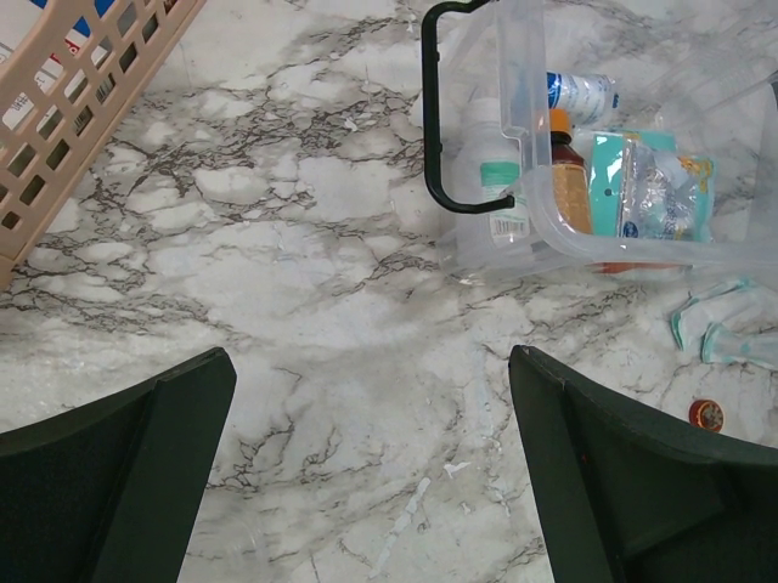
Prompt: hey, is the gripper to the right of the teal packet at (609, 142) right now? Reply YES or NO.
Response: NO

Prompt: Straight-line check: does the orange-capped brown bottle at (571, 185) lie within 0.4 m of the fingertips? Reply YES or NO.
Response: YES

